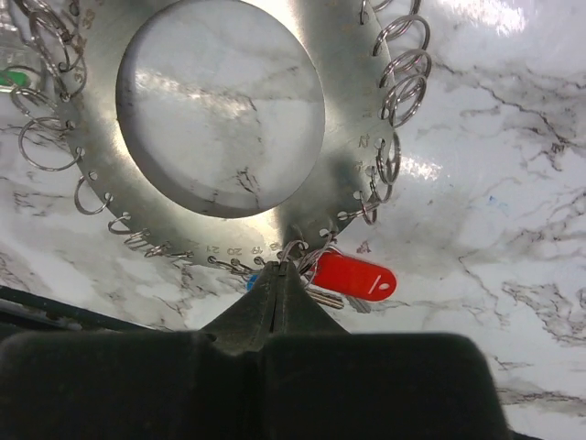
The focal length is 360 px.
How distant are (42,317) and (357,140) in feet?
0.76

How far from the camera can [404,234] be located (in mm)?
181

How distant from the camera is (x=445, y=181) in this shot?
6.49 inches

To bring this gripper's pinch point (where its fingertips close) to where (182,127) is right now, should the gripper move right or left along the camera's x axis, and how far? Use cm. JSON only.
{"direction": "left", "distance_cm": 4.4}

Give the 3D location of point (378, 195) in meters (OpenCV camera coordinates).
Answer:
(0.039, -0.012, 0.170)

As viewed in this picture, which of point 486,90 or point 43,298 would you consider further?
point 43,298

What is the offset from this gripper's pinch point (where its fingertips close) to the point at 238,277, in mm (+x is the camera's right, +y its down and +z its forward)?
(-26, 11, 53)

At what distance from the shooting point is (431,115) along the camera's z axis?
0.494ft

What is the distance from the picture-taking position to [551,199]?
0.17 meters

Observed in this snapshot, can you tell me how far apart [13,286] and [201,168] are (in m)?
0.15

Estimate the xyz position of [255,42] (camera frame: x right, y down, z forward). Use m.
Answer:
(-0.016, -0.070, 0.139)

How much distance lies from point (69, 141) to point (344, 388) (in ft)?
0.58

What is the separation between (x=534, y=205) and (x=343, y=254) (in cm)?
9.3

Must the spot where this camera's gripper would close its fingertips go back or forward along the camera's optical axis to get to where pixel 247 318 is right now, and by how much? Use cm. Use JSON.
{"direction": "back", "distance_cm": 6.2}

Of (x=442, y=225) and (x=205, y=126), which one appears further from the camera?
(x=442, y=225)

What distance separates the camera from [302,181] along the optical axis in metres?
0.17

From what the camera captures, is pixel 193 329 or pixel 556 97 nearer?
pixel 556 97

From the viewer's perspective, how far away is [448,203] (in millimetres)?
171

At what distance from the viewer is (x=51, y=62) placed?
14.7 cm

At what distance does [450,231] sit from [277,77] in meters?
0.11

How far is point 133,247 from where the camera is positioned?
0.646ft

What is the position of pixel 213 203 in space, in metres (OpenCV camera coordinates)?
(-0.040, -0.009, 0.177)

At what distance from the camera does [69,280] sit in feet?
0.70

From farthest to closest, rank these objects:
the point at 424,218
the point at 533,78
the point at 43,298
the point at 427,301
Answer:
the point at 43,298
the point at 427,301
the point at 424,218
the point at 533,78

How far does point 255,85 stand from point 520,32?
0.10 metres

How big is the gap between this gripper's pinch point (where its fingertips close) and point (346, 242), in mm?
50

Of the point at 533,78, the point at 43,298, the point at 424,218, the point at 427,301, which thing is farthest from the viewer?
the point at 43,298
